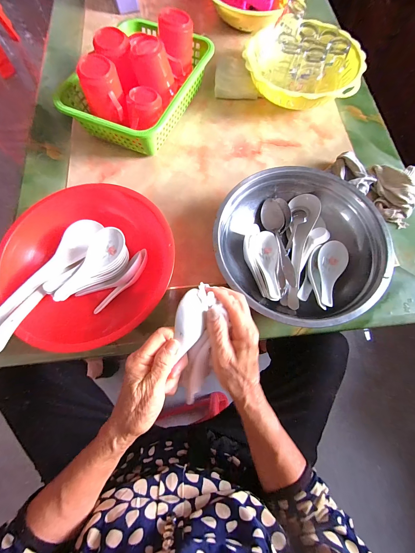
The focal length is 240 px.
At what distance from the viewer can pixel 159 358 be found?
0.246 meters

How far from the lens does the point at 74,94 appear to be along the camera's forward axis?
0.472 metres

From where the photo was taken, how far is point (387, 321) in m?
0.387

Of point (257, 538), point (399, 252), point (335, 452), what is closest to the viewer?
point (257, 538)

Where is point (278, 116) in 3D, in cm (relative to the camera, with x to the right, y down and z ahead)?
(16.0, -36.1, 53.3)

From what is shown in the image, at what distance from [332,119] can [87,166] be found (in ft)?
1.753

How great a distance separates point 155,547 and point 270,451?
14.1cm

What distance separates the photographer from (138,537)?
0.738 ft

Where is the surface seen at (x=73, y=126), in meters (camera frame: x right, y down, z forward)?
(-0.293, -0.329, 0.522)

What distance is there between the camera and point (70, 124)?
52.8cm

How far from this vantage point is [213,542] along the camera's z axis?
0.209 metres

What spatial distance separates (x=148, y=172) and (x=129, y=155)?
0.060m

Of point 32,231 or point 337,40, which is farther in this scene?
point 337,40

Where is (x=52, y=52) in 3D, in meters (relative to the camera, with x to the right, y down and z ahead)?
(-0.396, -0.572, 0.607)

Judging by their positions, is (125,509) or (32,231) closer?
(125,509)

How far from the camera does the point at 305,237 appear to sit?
0.400 m

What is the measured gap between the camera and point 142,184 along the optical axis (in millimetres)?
467

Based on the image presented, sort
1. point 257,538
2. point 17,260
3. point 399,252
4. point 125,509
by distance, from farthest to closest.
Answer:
point 399,252
point 17,260
point 125,509
point 257,538

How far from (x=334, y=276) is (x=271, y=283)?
108 millimetres

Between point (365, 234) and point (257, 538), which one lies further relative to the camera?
point (365, 234)

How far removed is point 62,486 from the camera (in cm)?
23.8

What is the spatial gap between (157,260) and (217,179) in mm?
220

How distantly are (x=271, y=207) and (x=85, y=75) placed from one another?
1.238ft
